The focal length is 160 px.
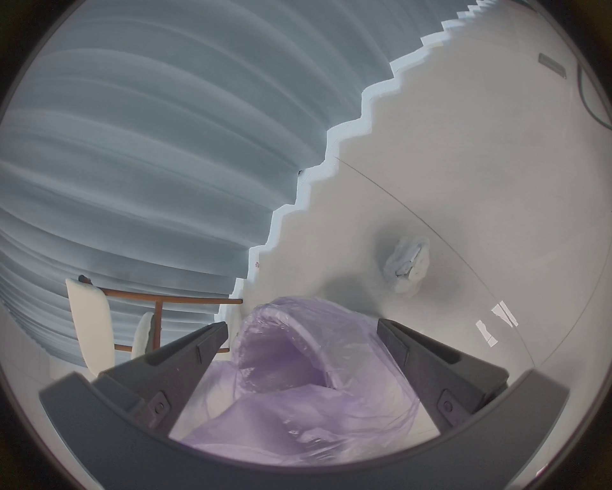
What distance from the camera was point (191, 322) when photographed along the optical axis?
2.881 ft

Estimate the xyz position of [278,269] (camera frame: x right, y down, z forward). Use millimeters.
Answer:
(-99, 91, 604)

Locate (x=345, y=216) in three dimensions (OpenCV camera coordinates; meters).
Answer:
(0.109, -0.077, 0.436)

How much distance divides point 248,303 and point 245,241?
0.29 metres

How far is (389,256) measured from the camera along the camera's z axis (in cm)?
33.7

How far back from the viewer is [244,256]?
758 mm

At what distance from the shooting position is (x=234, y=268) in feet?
2.39

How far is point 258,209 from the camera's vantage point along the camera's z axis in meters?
0.63

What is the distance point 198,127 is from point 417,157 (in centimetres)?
57.2

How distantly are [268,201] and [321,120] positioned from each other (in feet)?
1.17

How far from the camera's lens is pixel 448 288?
0.24 m

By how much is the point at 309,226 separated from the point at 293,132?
295 mm

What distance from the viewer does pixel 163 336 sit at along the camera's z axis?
84.1cm

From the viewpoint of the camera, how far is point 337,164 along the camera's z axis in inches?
19.28

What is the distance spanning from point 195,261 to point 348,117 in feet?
2.61

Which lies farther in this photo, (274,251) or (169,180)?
(274,251)

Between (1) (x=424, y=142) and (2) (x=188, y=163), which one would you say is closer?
(1) (x=424, y=142)

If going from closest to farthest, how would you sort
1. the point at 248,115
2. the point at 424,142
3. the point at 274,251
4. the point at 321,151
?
the point at 424,142 → the point at 248,115 → the point at 321,151 → the point at 274,251

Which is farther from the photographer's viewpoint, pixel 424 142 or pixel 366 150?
pixel 366 150

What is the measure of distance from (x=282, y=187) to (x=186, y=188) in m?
0.34

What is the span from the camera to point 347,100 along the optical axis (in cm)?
40.4

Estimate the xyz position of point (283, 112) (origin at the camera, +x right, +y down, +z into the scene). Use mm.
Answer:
(-63, -379, 391)

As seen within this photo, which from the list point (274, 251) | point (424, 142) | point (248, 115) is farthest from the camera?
point (274, 251)
